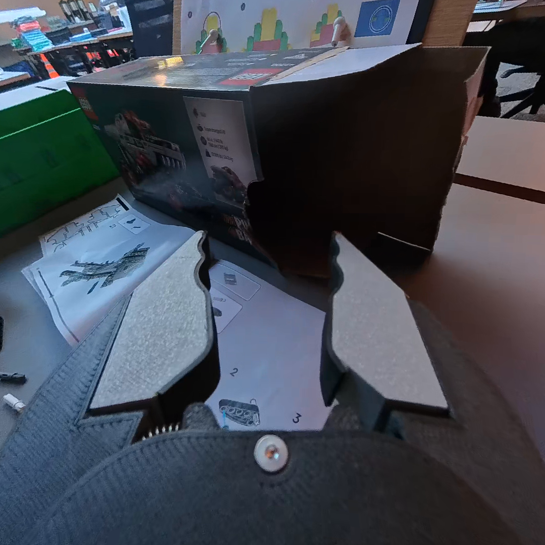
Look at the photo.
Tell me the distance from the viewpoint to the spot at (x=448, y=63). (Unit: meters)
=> 0.144 meters.
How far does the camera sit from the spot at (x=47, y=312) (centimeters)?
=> 25.9 centimeters.
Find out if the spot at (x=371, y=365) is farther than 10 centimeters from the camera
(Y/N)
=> N.
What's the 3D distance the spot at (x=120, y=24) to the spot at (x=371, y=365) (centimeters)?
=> 542.1 centimeters.
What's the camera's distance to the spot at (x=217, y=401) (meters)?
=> 0.178 meters.
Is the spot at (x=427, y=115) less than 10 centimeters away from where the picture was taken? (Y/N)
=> N.
